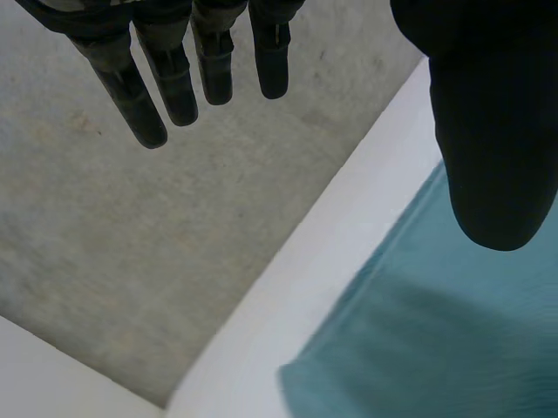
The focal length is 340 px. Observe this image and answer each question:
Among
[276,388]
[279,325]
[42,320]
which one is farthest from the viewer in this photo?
[42,320]

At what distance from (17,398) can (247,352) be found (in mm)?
288

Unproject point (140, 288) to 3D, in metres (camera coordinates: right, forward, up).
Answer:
(-0.243, 0.595, -0.134)

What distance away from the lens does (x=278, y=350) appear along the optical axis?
40.2 cm

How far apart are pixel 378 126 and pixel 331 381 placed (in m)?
0.510

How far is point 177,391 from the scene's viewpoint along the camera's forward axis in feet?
1.979

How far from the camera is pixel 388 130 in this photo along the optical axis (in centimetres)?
61.9

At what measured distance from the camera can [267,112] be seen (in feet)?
2.109

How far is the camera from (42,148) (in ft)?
1.799

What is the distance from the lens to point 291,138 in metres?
0.657

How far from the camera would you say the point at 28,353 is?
19.66 inches

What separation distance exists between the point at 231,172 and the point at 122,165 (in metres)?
0.186

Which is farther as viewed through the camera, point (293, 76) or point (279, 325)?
point (293, 76)

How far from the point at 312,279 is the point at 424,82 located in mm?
444

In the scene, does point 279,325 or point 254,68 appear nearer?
point 279,325

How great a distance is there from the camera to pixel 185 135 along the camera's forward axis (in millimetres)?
605

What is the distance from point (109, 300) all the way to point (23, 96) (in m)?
0.359

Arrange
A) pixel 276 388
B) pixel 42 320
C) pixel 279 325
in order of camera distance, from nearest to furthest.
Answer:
pixel 276 388 → pixel 279 325 → pixel 42 320

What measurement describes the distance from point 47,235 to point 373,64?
2.232 feet

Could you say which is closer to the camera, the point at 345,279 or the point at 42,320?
the point at 345,279

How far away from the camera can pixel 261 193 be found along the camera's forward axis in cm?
64.5

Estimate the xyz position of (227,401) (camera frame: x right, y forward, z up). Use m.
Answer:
(-0.064, 0.421, -0.235)

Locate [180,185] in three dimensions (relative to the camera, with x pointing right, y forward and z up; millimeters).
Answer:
(-177, 606, 46)
